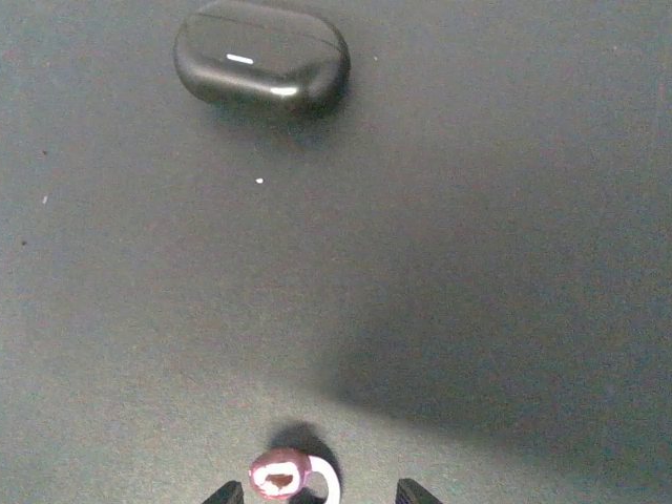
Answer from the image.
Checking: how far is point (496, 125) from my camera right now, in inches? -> Around 6.2 in.
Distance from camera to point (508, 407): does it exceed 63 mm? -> Yes.
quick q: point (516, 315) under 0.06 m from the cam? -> No.
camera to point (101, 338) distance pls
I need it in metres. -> Around 0.166 m.
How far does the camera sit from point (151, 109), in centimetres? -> Around 18.2 cm.
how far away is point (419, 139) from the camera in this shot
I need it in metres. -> Around 0.161 m.
